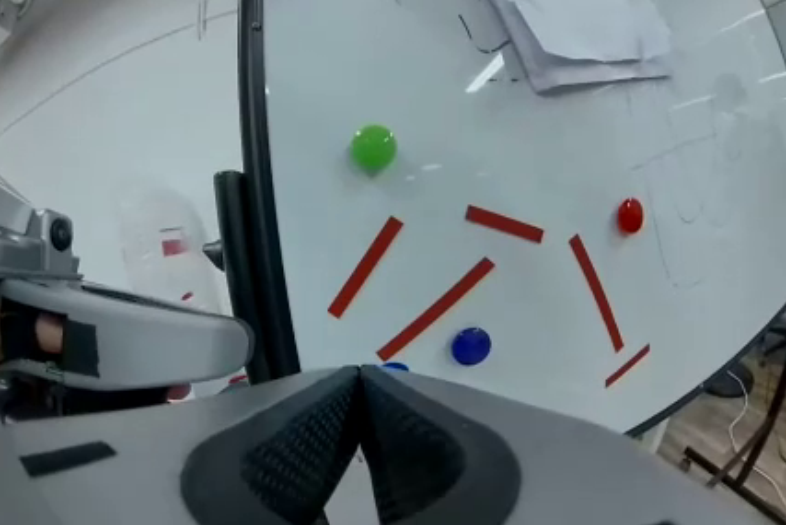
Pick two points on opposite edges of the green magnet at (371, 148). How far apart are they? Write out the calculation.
Actual span: about 3.0 cm
Endpoints: (357, 163), (389, 131)
Span in pixels = sqrt((389 - 357)^2 + (163 - 131)^2) = 45 px
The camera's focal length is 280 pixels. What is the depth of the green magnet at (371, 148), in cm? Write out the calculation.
Depth = focal length * actual span / span in pixels = 280 * 3.0 / 45 = 18.7 cm
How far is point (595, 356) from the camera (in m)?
0.189
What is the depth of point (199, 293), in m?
1.040
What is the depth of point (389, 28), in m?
0.180
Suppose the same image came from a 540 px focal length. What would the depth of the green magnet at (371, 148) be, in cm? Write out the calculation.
Depth = focal length * actual span / span in pixels = 540 * 3.0 / 45 = 36.0 cm
